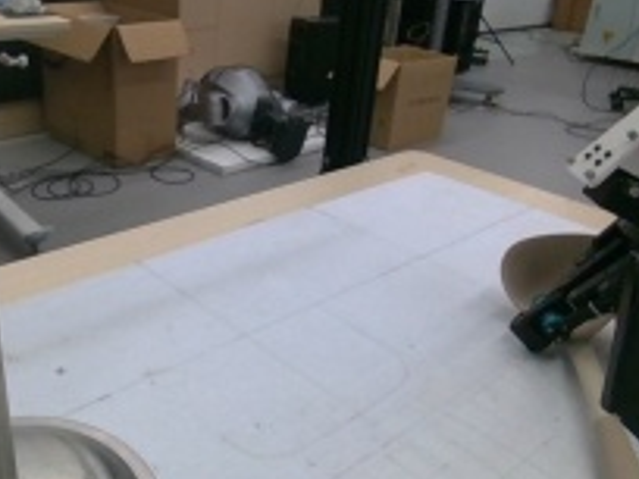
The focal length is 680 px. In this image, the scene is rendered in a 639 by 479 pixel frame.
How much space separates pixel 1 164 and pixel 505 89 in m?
3.12

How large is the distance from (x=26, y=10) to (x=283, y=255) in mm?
1406

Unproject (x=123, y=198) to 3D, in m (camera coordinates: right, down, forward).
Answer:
(-0.671, -0.139, 2.254)

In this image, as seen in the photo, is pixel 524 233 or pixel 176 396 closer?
pixel 176 396

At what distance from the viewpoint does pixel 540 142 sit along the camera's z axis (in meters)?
3.42

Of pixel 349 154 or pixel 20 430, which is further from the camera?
pixel 349 154

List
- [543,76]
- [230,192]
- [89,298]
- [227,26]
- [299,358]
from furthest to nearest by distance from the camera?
[543,76]
[227,26]
[230,192]
[89,298]
[299,358]

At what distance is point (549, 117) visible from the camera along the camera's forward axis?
3.88m

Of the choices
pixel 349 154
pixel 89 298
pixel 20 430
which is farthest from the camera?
pixel 349 154

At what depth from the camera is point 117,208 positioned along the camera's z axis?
7.153ft

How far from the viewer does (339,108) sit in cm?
166.9

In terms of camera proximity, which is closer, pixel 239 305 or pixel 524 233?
pixel 239 305

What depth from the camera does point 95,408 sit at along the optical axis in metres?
0.38

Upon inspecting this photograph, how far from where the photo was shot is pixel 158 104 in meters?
2.54

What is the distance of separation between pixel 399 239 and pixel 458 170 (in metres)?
0.23

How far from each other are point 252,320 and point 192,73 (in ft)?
9.80

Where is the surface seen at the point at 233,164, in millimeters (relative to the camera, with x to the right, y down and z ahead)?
(-339, -290, 2606)

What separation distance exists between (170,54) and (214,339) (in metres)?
2.18

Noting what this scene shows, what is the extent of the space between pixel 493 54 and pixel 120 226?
3.80m

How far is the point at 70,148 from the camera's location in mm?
2632

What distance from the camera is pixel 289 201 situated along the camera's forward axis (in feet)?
2.27

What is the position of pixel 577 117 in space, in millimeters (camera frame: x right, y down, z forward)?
(1367, -660, 3923)

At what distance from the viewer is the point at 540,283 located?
21.11 inches
